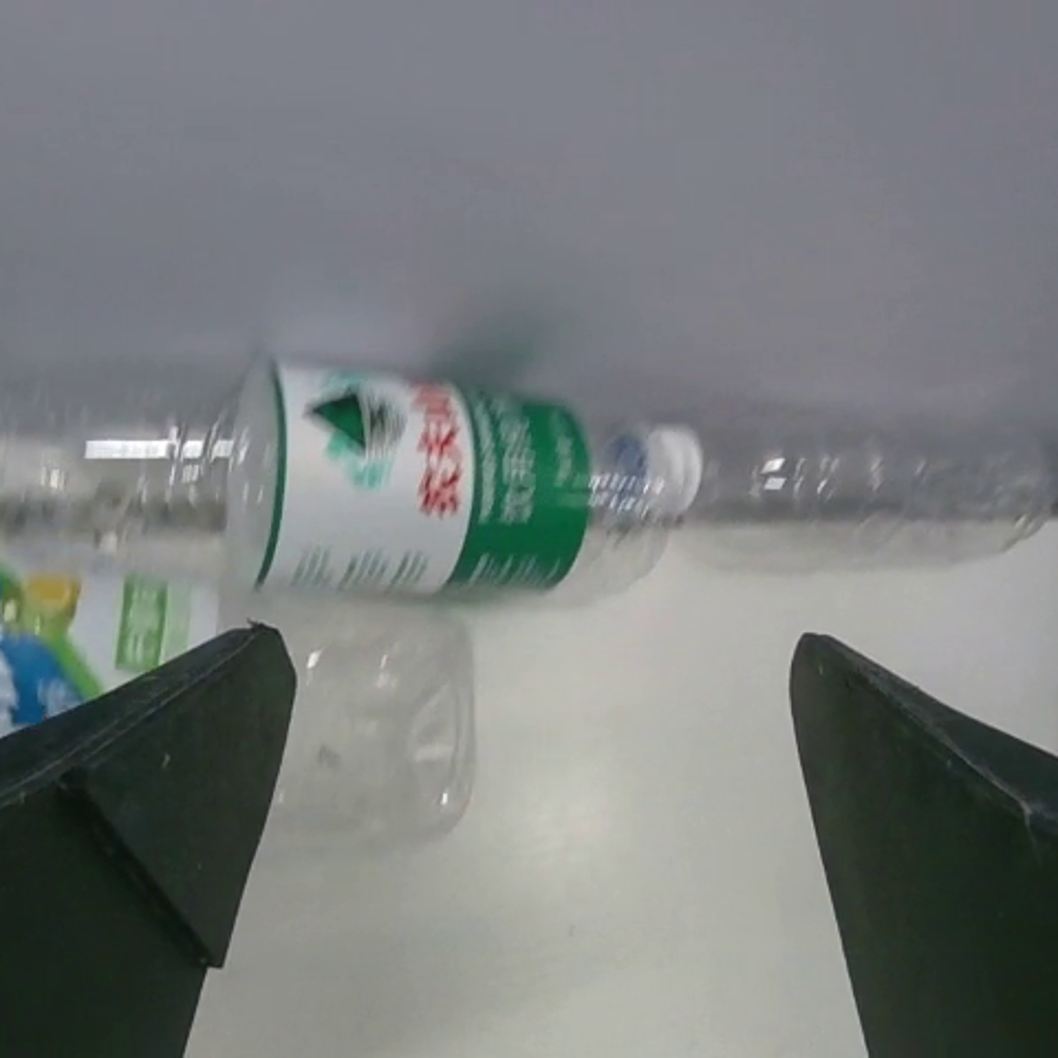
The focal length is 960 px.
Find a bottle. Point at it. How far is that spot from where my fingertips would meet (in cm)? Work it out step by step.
Where the fingertips would meet: pixel (535, 646), depth ≈ 14.9 cm
Bottle: pixel (375, 483), depth ≈ 25.4 cm
Ahead = object depth − fingertip depth = 25.4 − 14.9 = 10.5 cm
Right of the fingertips ≈ -4.6 cm
Down from the fingertips ≈ -3.1 cm
Distance = √(ahead² + right² + down²) = √(10.5² + (-4.6)² + (-3.1)²) = 11.9 cm
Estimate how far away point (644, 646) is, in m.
0.354
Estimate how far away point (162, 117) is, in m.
0.178
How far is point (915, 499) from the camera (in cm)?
38.2
